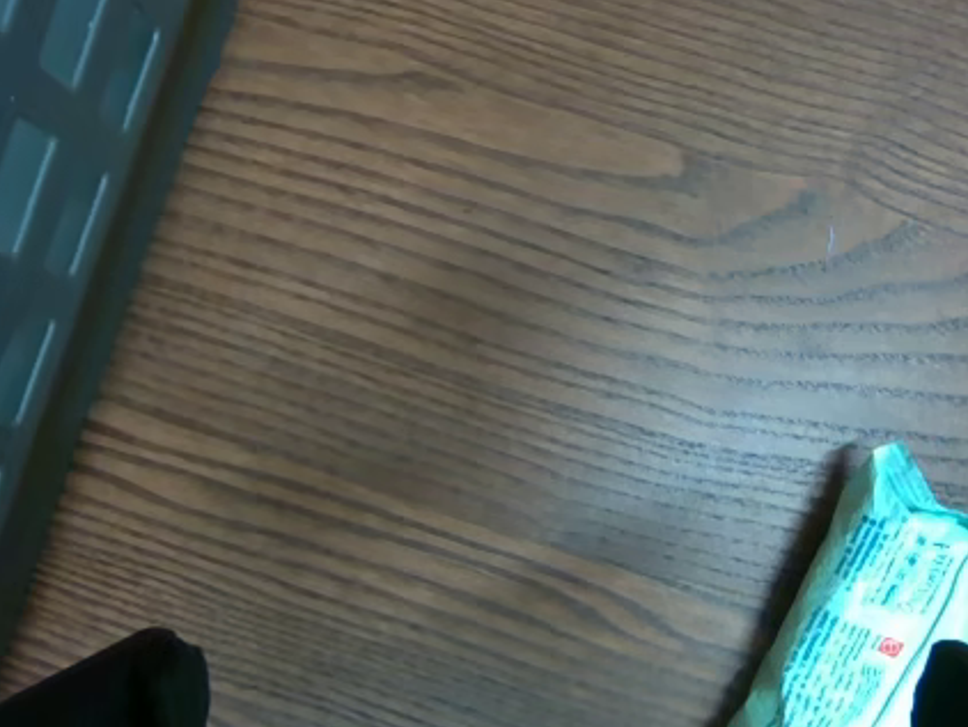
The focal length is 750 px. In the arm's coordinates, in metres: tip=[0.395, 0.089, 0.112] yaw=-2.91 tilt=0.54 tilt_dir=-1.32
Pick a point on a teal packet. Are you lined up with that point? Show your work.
Teal packet: at (925, 576)
Where the gripper would land: (555, 561)
Offset right in the picture ≈ 0.091 m
Offset up in the picture ≈ 0.001 m
Picture right, in the arm's axes = (cos(yaw), sin(yaw)) = (cos(-2.91), sin(-2.91)) = (-0.973, -0.230)
Picture up, in the arm's axes = (-sin(yaw), cos(yaw)) = (0.230, -0.973)
Move = offset right * picture right + offset up * picture up = 0.091 * (-0.973, -0.230) + 0.001 * (0.230, -0.973) = (-0.088, -0.022) m
New position = tip + move = (0.395, 0.089) + (-0.088, -0.022) = (0.307, 0.067) m
Distance to move = sqrt((-0.088)^2 + (-0.022)^2) = 0.091 m
Lined up (within 0.02 m)? 0.091 >= 0.02, so no
